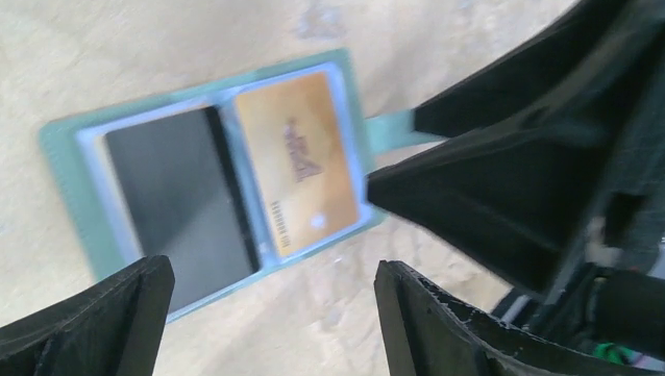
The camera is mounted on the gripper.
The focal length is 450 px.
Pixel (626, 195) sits 14.5 cm from the camera.
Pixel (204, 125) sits 21.1 cm from the camera.
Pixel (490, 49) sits 32.0 cm from the camera.
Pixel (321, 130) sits 24.7 cm from the camera.
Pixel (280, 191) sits 23.4 cm from the camera.
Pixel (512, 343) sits 8.1 cm from the camera.
